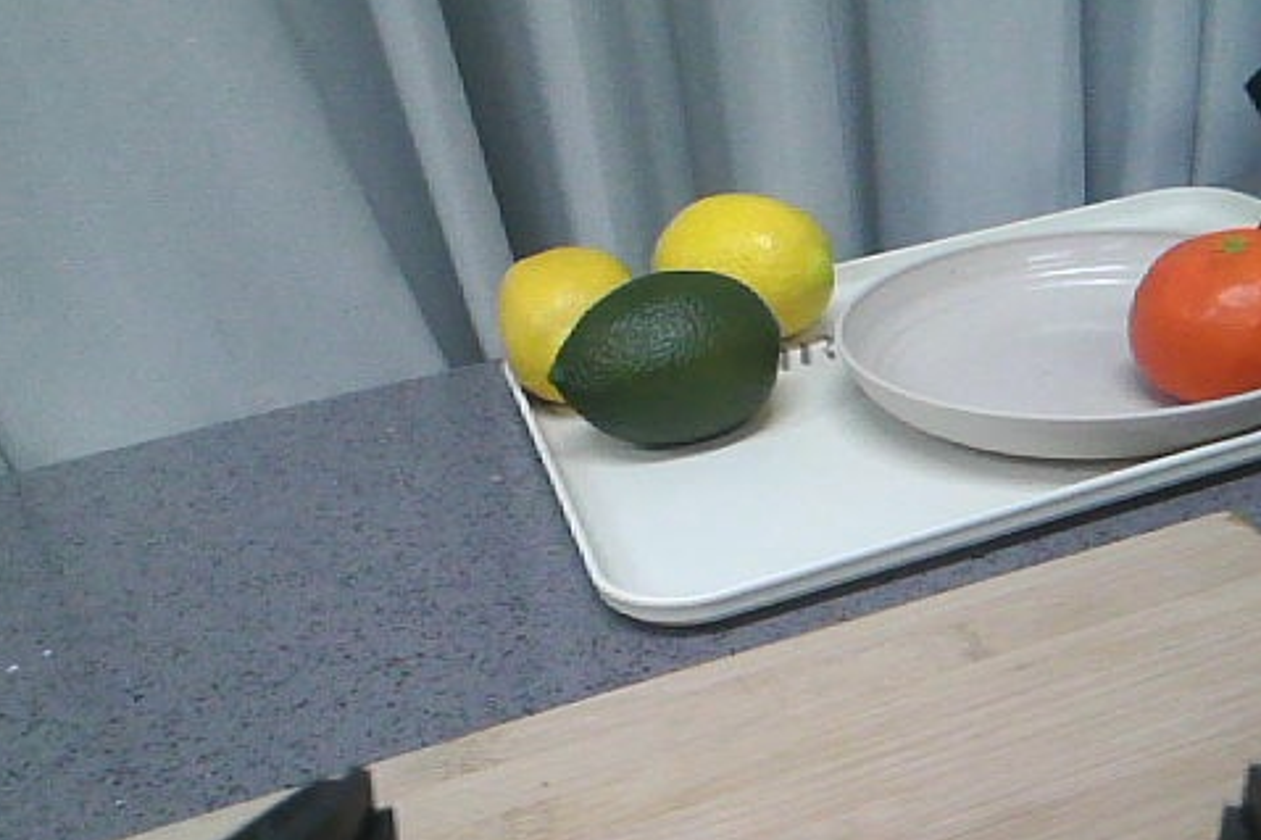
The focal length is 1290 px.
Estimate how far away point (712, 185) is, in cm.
67.5
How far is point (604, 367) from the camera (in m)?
0.469
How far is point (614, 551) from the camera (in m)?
0.438
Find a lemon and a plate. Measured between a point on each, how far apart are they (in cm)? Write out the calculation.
Lemon: at (756, 240), depth ≈ 54.7 cm
Plate: at (991, 346), depth ≈ 54.4 cm
Gap in the image plane ≈ 10.9 cm
Depth gap = 54.7 − 54.4 = 0.3 cm
Total distance = √(gap in the image plane² + depth gap²) = √(10.9² + 0.3²) = 10.9 cm
